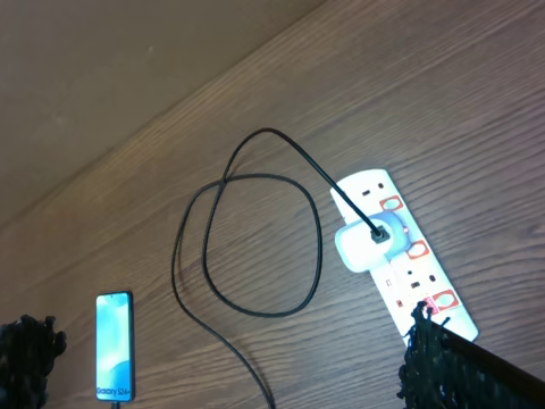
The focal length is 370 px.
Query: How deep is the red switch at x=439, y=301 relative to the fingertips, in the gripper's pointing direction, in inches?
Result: 8.5
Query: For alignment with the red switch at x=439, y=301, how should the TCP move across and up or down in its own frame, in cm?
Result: right 20.2, down 16.6
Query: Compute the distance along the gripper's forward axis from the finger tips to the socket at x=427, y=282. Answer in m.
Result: 0.230
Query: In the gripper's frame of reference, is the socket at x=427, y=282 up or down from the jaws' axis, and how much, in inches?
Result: down 6.0
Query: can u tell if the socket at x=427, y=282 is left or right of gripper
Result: right
